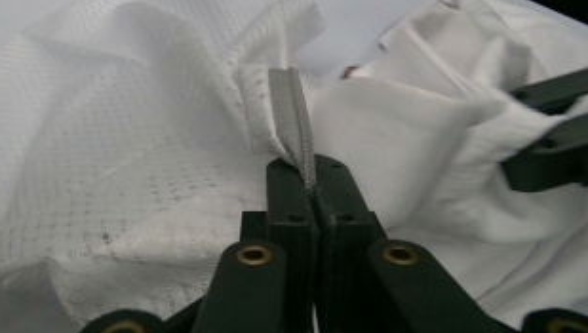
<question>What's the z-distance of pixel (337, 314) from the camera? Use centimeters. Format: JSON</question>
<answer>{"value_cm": 7.7}</answer>
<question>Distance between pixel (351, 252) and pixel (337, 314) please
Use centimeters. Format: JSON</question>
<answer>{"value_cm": 1.2}</answer>
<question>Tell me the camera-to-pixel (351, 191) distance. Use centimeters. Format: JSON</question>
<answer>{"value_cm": 8.8}</answer>
